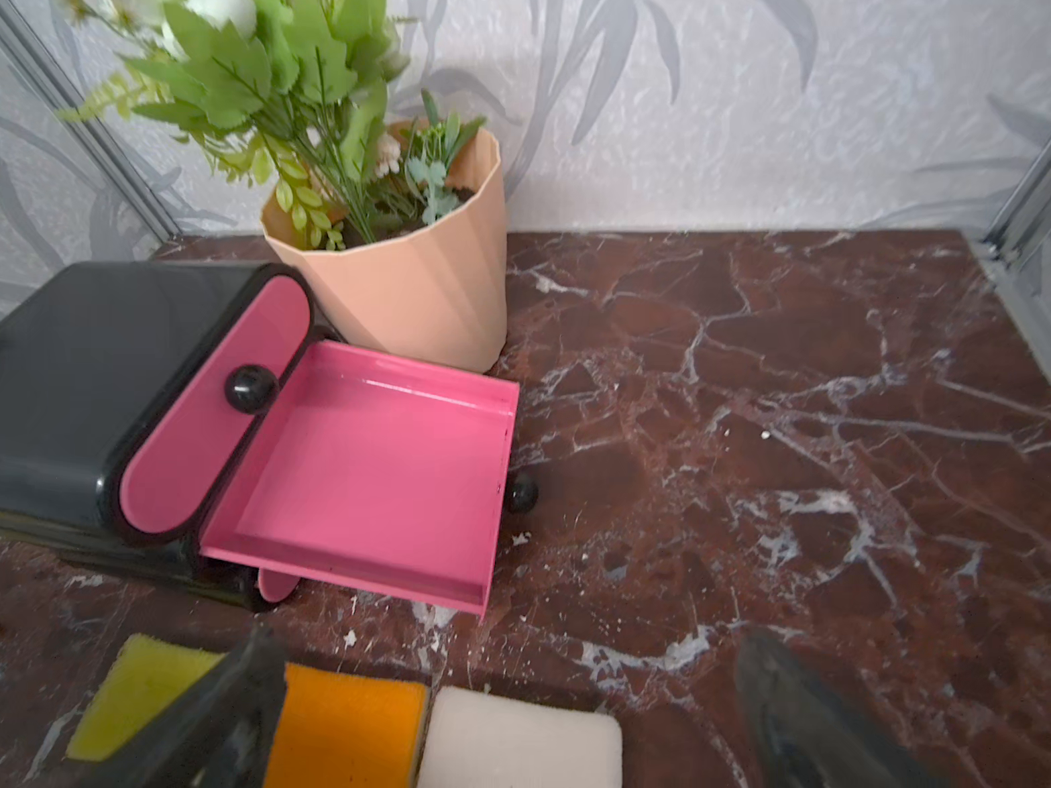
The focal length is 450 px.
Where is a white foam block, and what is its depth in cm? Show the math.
Position in the image: (495, 742)
Edge pixels: (426, 737), (621, 737)
Span in the image = 621 − 426 = 195 px
Real span ≈ 11.4 cm
Distance = focal length × real span ÷ span in the image = 450 × 11.4 ÷ 195 = 26.3 cm
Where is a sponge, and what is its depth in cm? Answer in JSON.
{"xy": [348, 739], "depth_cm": 28.0}
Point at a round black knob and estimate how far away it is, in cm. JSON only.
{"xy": [254, 383], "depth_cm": 27.9}
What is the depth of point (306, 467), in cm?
34.6
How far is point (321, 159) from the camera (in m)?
0.338
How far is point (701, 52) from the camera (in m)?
0.461
